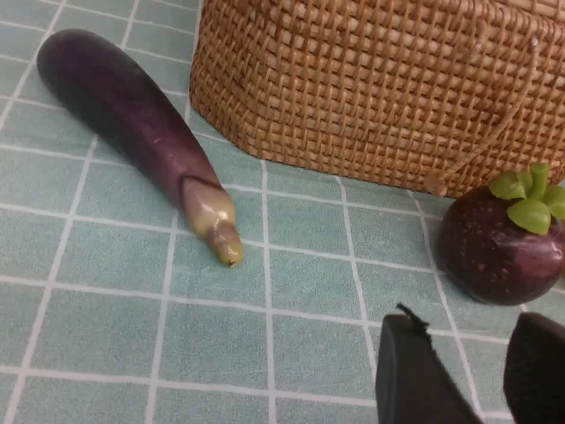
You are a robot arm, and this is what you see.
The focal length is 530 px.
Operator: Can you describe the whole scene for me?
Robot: A long, dark purple eggplant and a round, dark fruit with green leaves on top lie on a pale green cloth with a white grid pattern. A woven tan basket stands behind them. Dark gripper fingers show at the bottom right.
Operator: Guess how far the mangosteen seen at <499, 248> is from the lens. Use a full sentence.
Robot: The camera depth at the mangosteen seen at <499, 248> is 272 mm.
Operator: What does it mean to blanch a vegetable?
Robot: Boil it briefly, then cool it in ice water.
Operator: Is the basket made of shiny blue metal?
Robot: No, it's woven and tan.
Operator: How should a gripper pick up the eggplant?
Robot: Gently, around its middle.
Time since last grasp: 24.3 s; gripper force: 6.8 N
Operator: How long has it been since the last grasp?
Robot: It has been 24.3 seconds since the last grasp.
